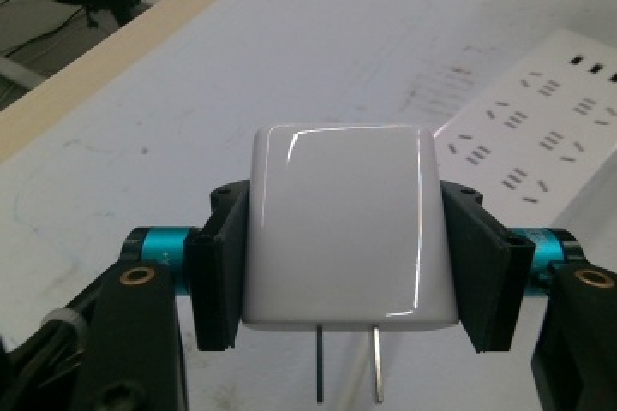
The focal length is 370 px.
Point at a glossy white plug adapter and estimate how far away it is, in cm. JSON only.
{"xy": [345, 226], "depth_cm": 8.4}
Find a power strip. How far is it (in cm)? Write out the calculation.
Location: (545, 136)
Edge pixels: (500, 78), (600, 165)
Apparent span = √((600 − 500)² + (165 − 78)²) = 133 px
Actual span ≈ 8.7 cm
Distance from the camera = focal length × actual span / apparent span = 370 × 8.7 / 133 = 24.2 cm
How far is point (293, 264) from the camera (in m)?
0.083
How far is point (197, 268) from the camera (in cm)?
7.1
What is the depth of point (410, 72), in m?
0.318
